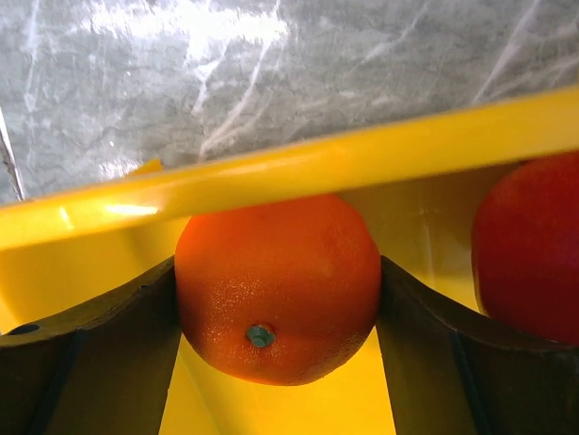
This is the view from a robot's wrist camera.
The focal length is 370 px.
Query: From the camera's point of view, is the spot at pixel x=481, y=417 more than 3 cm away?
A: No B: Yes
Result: B
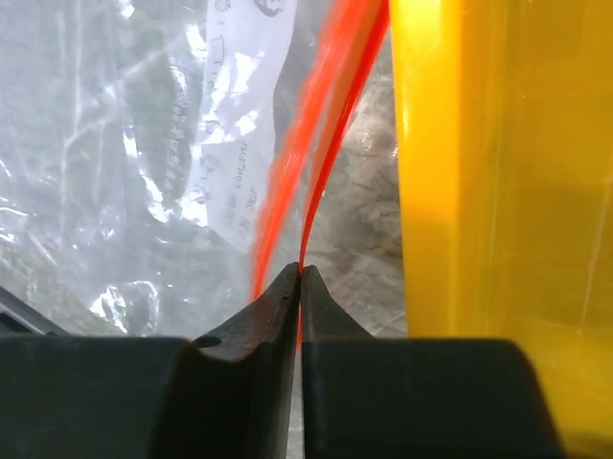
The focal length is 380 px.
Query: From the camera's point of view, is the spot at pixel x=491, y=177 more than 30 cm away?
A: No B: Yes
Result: A
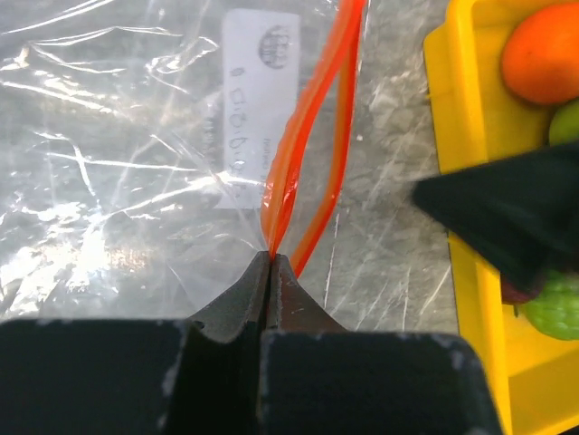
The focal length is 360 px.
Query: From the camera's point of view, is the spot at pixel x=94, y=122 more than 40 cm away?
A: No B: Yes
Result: A
